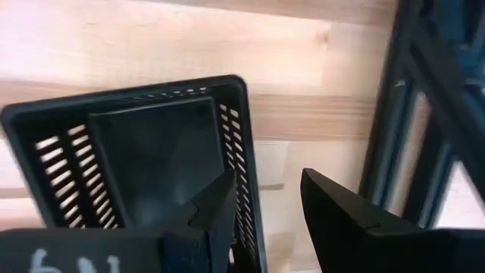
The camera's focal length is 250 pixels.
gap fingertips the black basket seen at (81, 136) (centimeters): 12
